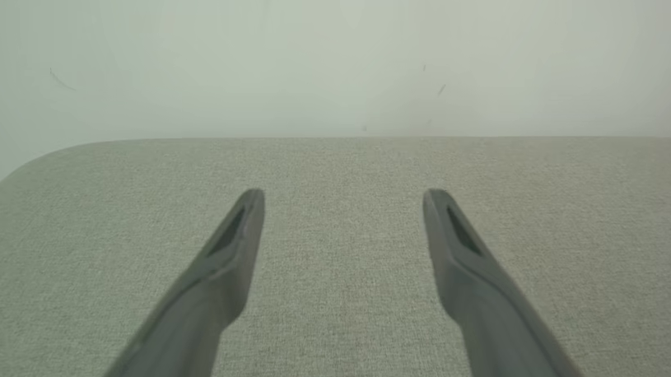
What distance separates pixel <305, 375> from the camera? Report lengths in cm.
23.2 centimeters
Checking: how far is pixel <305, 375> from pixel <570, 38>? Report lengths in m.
0.618 meters
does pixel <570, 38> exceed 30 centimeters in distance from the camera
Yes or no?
yes
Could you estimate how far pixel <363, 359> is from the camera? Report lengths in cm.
23.9 centimeters
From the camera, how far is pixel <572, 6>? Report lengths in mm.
563 millimeters
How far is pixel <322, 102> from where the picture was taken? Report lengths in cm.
62.1 centimeters
